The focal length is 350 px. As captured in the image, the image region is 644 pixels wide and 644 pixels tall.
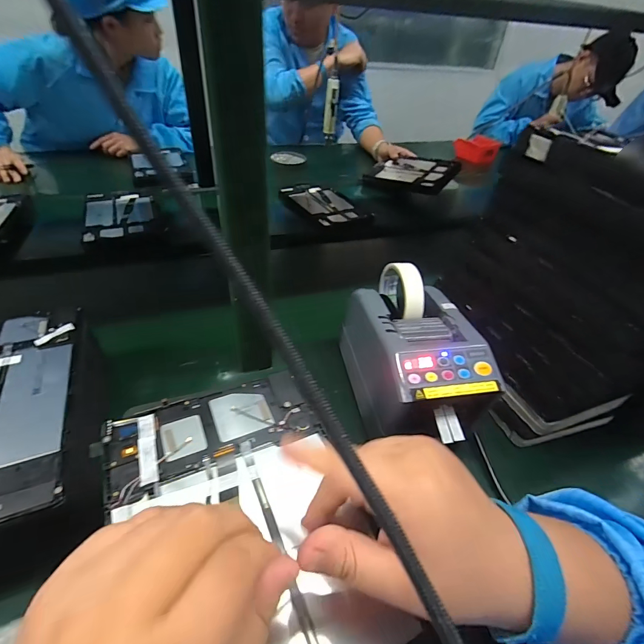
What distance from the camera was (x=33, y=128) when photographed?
42.96 inches

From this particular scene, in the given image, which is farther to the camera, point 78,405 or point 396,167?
point 396,167

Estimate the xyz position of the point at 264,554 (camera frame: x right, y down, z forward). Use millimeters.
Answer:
(-23, 93, 141)

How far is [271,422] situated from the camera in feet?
0.897

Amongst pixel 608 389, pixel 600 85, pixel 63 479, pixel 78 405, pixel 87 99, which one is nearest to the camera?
pixel 63 479

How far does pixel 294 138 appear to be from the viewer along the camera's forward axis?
1406mm

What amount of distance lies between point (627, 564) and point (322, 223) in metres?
0.774

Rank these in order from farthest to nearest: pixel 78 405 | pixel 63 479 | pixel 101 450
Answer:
pixel 78 405
pixel 63 479
pixel 101 450

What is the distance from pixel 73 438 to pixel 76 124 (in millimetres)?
1232

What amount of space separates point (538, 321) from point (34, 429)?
511mm

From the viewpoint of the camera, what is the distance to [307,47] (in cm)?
125.0

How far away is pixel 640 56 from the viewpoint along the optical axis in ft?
4.405

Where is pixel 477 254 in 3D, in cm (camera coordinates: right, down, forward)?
(21.5, -9.3, 48.8)

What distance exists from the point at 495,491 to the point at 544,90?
70.79 inches

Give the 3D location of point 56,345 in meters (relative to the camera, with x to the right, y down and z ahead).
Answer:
(-0.275, 0.024, 0.366)

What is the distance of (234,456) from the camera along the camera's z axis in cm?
24.7

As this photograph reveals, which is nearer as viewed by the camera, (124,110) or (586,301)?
(586,301)

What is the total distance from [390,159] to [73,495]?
3.793ft

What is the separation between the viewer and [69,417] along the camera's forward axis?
0.304m

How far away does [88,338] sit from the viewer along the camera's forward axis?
38.7 centimetres

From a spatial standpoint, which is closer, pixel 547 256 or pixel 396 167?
pixel 547 256

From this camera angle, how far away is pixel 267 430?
0.872ft

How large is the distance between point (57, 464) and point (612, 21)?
191.7cm
